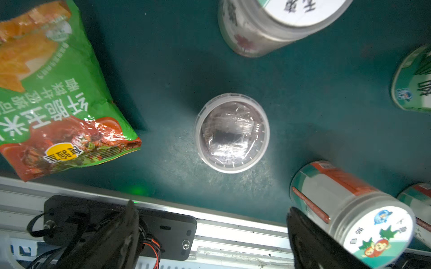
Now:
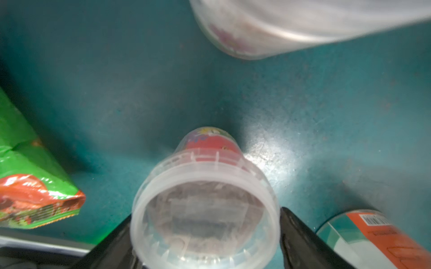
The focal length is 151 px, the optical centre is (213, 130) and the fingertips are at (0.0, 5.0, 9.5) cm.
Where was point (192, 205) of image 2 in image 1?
[225, 121]
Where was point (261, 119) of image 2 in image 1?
[256, 95]
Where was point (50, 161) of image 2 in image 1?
[122, 115]
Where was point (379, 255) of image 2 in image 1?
[328, 179]
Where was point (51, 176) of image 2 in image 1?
[125, 123]
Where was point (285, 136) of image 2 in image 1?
[270, 106]
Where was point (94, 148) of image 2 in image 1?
[147, 113]
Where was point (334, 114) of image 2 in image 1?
[299, 93]
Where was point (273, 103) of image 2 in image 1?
[263, 85]
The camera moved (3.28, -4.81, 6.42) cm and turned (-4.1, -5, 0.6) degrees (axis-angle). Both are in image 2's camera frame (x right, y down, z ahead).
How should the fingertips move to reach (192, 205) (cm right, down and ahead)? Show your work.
Match in image 1: (225, 121)
Lens distortion: small
Corrected for the turn = (225, 121) rotated by (4.1, 5, -0.6) degrees = (238, 110)
Disparity in y = 110 - 205 = -95 px
Pixels from centre = 110 - 130 = -20 px
Depth = (focal length × move down - pixels from centre × move ahead) / disparity = (151 × (-4.81) - (-20) × 6.42) / (-95) = (-726.31 - (-128.4)) / (-95) = -597.91 / (-95) = 6.3 cm
Right of the camera = (x - centre x) × depth / focal length = (192 - 213) × 6.3 / 151 = -0.9 cm
Down from the camera = (y - centre y) × depth / focal length = (205 - 130) × 6.3 / 151 = 3.1 cm
From the fingertips = (right, down, depth) - fingertips = (-0.9, 3.1, 6.3) - (0.0, 5.0, 9.5) = (-0.9, -1.9, -3.2) cm
Is that point where the fingertips would close? no
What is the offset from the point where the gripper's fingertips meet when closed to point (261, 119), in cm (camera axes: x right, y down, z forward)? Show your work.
Match in image 1: (256, 95)
Lens distortion: small, but non-square pixels can throw off triangulation
Depth ≈ 11.9 cm
Right of the camera = (x - centre x) × depth / focal length = (261 - 213) × 11.9 / 151 = 3.8 cm
Down from the camera = (y - centre y) × depth / focal length = (119 - 130) × 11.9 / 151 = -0.9 cm
From the fingertips = (right, down, depth) - fingertips = (3.8, -0.9, 11.9) - (0.0, 5.0, 9.5) = (3.8, -5.9, 2.4) cm
Is that point where the fingertips would close? no
